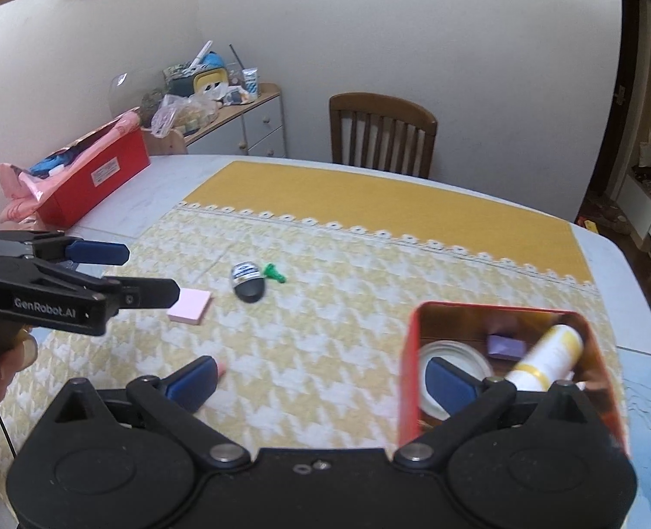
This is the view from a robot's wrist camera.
Prompt: From the camera's point of view, is the point at (273, 391) or the cluttered sideboard at (226, 112) farther away?
Response: The farther one is the cluttered sideboard at (226, 112).

Prompt: closer to camera: the purple block at (505, 346) or the red tin at (410, 366)?
Response: Looks like the red tin.

Prompt: What's the distance from my viewpoint to the white-and-yellow bottle at (546, 355)? [centimetres]
Response: It's 21.8 centimeters away.

Prompt: the depth at the point at (321, 225)? [centimetres]
Response: Approximately 44.8 centimeters.

Prompt: Let me know the depth of the point at (527, 356). [centimetres]
Response: Close to 23.3 centimeters.

Prompt: How far does the camera sit from the point at (217, 343)? [centimetres]
Response: The point at (217, 343) sits about 30.3 centimeters away.

